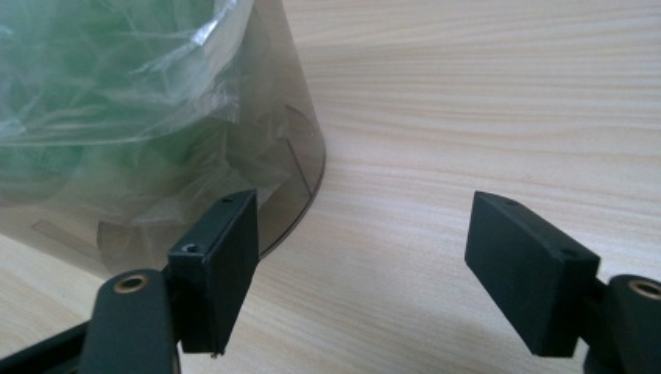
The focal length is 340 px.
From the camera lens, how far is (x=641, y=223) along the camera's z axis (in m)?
0.126

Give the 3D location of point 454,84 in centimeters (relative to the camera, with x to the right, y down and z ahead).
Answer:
(7.4, -6.0, 20.0)

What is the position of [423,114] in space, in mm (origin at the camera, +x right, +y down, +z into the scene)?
(53, -41, 193)

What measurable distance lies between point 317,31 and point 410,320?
9.48 inches

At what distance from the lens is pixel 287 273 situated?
6.21 inches

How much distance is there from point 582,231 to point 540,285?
81 mm

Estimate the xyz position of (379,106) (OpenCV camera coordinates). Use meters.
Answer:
(0.030, -0.049, 0.207)

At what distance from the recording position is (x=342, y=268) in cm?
15.1

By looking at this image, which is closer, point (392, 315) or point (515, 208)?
point (515, 208)

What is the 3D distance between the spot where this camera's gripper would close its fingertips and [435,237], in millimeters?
54

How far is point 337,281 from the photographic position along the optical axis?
0.487ft

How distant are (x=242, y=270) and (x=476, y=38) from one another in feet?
0.709

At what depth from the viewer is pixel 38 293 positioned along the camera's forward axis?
0.682 feet

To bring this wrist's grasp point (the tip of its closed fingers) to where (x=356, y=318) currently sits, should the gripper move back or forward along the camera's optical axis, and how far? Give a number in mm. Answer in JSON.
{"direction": "forward", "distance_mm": 24}

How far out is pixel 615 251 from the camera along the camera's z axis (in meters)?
0.123

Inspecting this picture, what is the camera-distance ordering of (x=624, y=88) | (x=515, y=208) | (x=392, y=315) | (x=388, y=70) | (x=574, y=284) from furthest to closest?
1. (x=388, y=70)
2. (x=624, y=88)
3. (x=392, y=315)
4. (x=515, y=208)
5. (x=574, y=284)

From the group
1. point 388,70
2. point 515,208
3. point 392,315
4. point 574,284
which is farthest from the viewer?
point 388,70

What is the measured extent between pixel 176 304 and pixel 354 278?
91 millimetres

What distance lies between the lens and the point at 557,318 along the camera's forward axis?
68mm

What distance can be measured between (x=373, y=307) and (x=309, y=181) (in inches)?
2.82

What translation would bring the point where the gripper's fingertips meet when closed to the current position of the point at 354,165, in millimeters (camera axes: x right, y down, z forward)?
(4, -18, 70)

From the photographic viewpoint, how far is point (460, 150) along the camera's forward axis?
0.171 meters

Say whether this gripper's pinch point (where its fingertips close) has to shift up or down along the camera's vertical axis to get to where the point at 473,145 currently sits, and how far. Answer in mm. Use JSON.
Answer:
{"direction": "up", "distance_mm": 27}

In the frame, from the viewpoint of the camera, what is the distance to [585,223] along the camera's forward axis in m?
0.132

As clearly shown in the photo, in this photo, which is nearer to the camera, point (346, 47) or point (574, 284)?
point (574, 284)

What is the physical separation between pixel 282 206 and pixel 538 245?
0.116 metres

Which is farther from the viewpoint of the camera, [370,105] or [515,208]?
[370,105]
